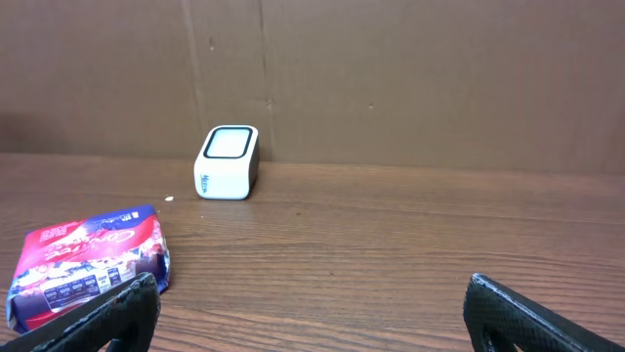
whats the distance to the packet at [83, 254] from the gripper fingers
1: 30.8 centimetres 2: 17.0 centimetres
1: 30.8 centimetres

